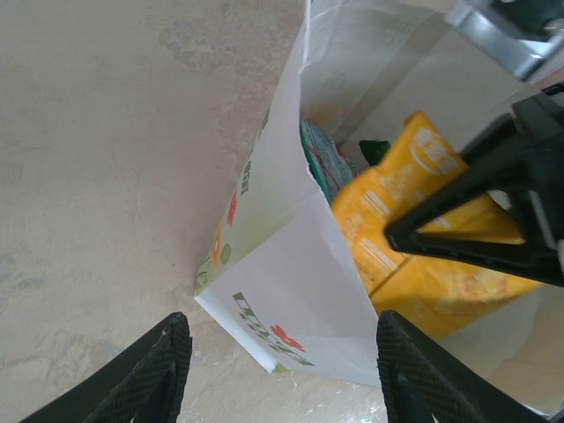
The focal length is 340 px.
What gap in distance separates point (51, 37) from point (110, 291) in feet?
0.95

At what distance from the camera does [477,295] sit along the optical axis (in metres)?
0.20

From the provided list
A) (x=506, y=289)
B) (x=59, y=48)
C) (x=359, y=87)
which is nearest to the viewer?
(x=506, y=289)

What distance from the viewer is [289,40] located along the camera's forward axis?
0.50 m

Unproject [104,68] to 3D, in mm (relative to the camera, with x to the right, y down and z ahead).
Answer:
(-199, -161, 388)

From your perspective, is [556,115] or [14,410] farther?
[14,410]

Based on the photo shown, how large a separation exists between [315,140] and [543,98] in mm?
131

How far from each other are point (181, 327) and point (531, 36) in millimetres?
160

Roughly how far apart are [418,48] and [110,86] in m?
0.33

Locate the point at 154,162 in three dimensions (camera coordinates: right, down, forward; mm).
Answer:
(-135, -51, 375)

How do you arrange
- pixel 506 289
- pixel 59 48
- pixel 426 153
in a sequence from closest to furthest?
pixel 426 153 → pixel 506 289 → pixel 59 48

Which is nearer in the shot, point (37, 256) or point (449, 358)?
point (449, 358)

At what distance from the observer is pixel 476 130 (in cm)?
24.3

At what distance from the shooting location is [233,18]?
0.47m

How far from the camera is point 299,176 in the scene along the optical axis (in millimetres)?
135

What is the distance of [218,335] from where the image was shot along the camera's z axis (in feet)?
1.13

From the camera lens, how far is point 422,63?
23.3cm

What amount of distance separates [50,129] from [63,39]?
115 millimetres

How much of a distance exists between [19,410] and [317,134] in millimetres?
322

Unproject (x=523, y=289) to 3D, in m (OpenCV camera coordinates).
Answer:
(0.138, 0.045, 0.191)

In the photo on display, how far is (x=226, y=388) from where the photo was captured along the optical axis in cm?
33.1

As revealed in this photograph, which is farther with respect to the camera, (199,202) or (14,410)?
(199,202)

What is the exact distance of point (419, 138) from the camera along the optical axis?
0.17 m
